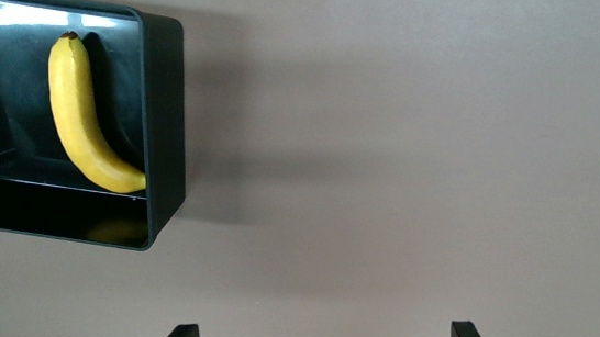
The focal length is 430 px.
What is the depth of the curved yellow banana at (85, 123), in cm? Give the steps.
Actual size ≈ 16.7 cm
Edge pixels: (51, 49), (118, 192)
Size in the image = √((118 − 51)² + (192 − 49)²) = 158 px
Depth = focal length × actual size / size in the image = 430 × 16.7 / 158 = 45.4 cm
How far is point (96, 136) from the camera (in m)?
0.482
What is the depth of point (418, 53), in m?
0.455
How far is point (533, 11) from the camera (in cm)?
43.3
